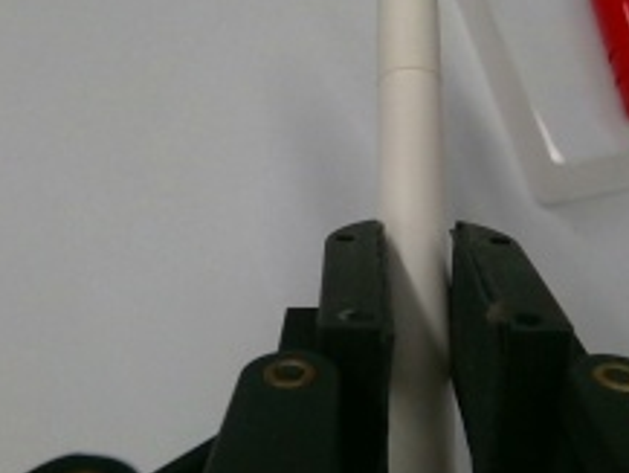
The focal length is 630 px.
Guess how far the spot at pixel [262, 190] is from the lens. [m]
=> 0.157 meters
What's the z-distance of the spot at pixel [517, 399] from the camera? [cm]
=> 7.1 centimeters
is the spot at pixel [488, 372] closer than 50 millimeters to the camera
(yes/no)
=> No
